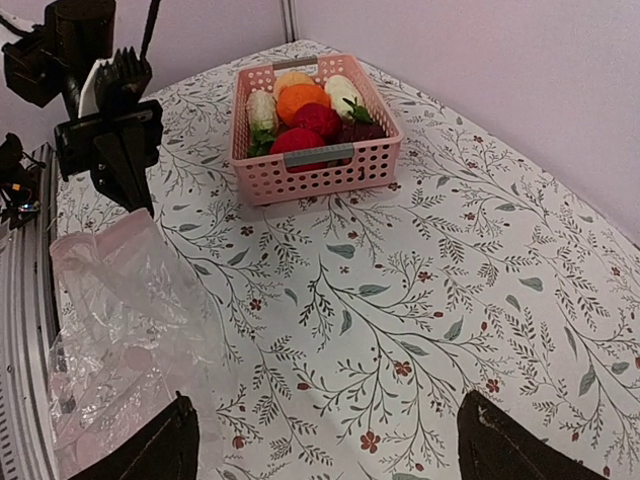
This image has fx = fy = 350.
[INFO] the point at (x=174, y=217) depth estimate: 17.5 inches
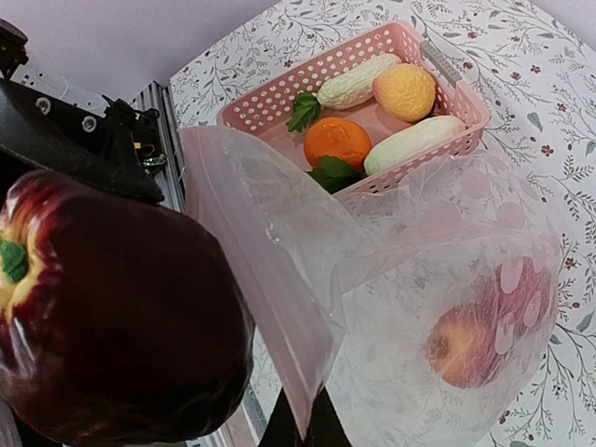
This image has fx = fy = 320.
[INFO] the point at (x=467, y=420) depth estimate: 9.4 inches
